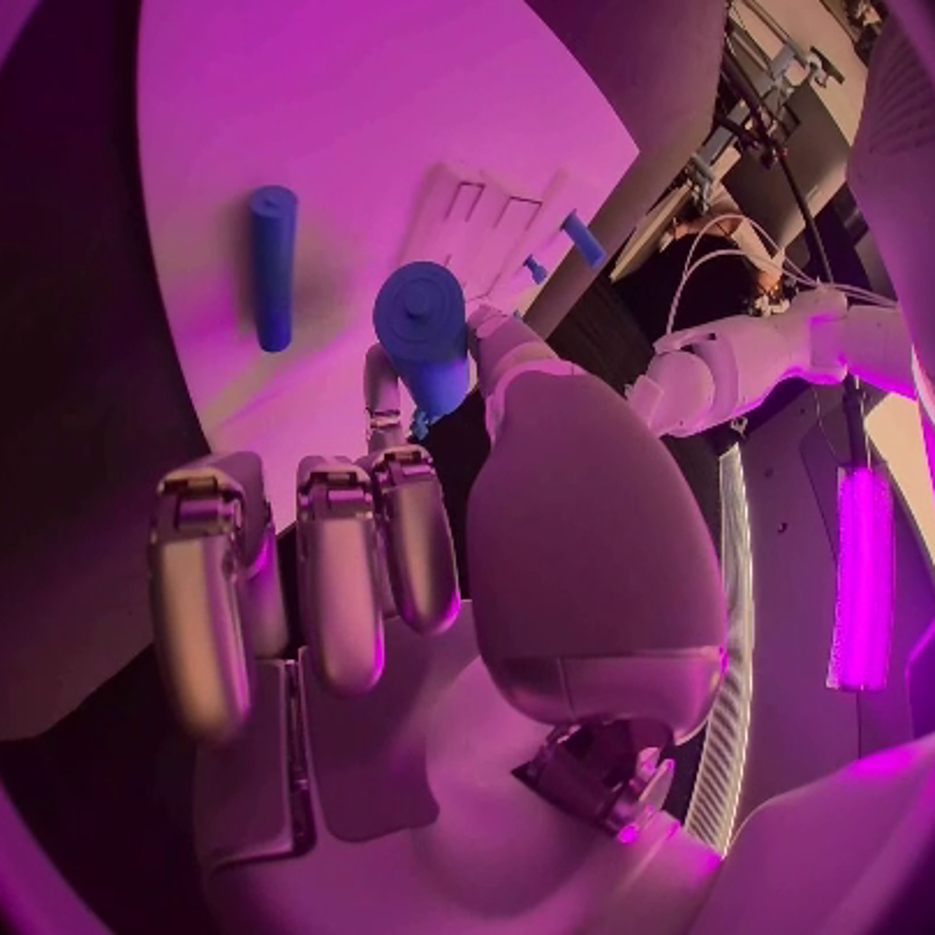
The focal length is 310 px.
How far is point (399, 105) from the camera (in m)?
0.081
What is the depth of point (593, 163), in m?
0.199
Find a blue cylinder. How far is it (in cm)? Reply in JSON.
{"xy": [274, 264], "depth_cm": 7.8}
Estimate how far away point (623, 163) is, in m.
0.239
